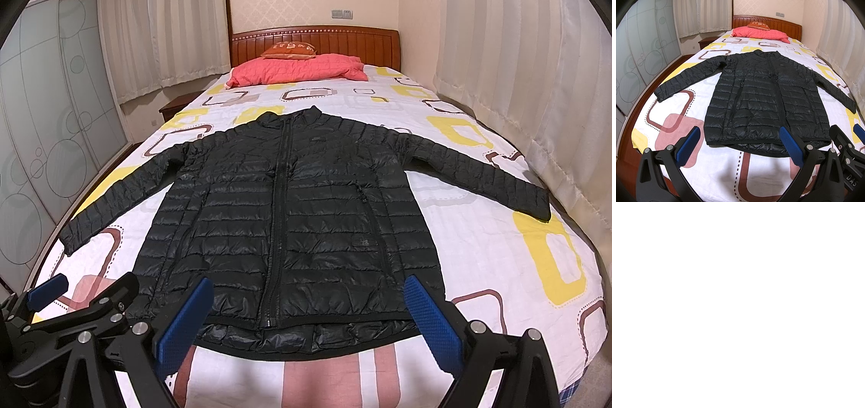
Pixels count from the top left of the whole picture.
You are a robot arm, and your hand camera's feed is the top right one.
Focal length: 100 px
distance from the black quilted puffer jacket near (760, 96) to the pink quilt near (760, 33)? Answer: 123.2 cm
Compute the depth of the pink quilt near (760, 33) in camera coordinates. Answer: 109.8 cm
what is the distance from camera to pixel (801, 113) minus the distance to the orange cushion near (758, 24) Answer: -79.6 cm
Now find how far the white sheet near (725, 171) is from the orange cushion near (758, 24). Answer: 162.1 cm
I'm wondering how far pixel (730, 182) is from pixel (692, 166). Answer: 10.5 cm
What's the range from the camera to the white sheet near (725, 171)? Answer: 18.7 cm
